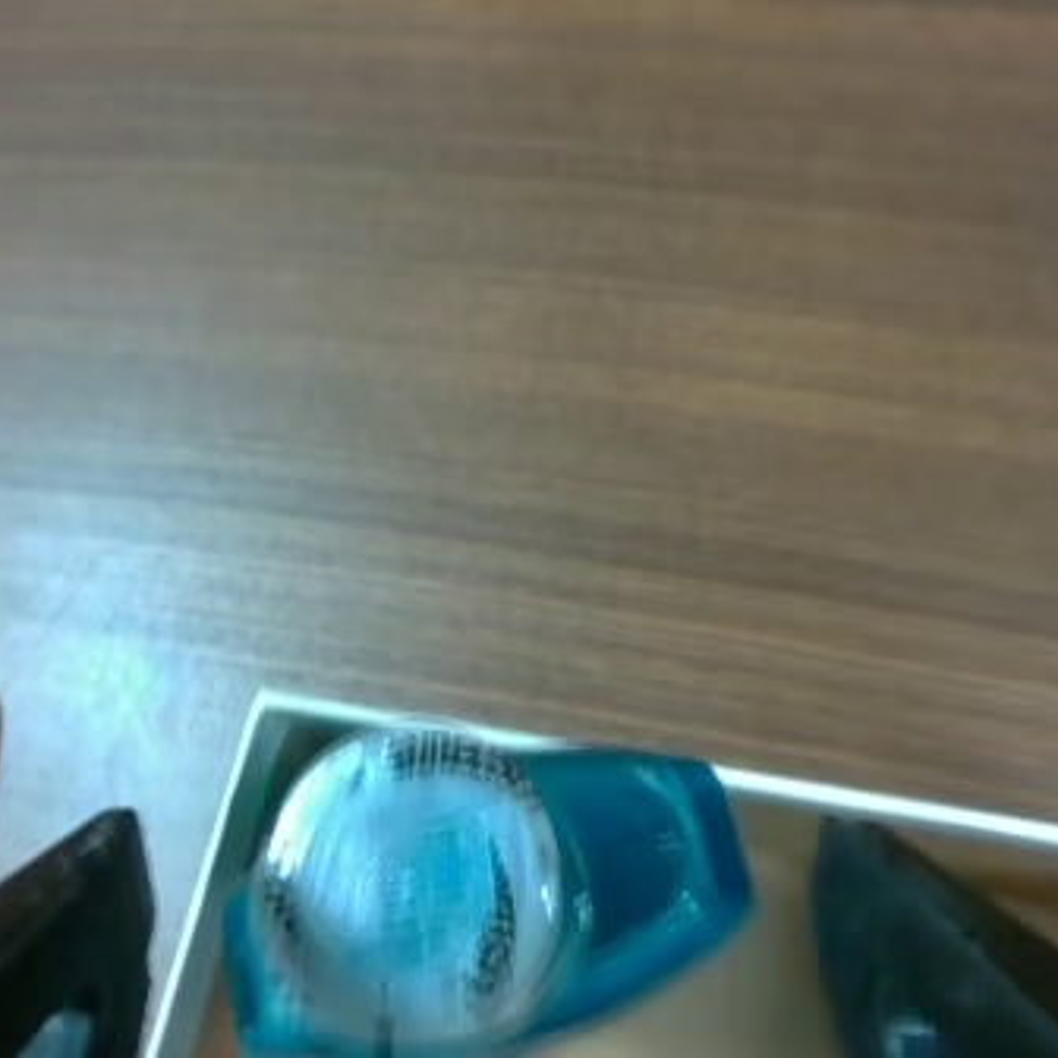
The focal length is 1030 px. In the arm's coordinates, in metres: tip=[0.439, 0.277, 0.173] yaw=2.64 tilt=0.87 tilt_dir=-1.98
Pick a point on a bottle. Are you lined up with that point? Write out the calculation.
Bottle: pixel (489, 883)
Going straight down, the gripper lands at: (511, 869)
Gap right in the picture ~ -0.002 m
Gap up in the picture ~ -0.002 m
Picture right, in the arm's axes = (cos(yaw), sin(yaw)) = (cos(2.64), sin(2.64)) = (-0.877, 0.481)
Picture up, in the arm's axes = (-sin(yaw), cos(yaw)) = (-0.481, -0.877)
Move = gap right * picture right + gap up * picture up = -0.002 * (-0.877, 0.481) + (-0.002) * (-0.481, -0.877) = (0.003, 0.001) m
Goal = tip + move = (0.439, 0.277) + (0.003, 0.001) = (0.442, 0.278) m
Length of the move = sqrt(0.003**2 + 0.001**2) = 0.003 m
Lined up (within 0.02 m)? 0.003 < 0.02, so yes
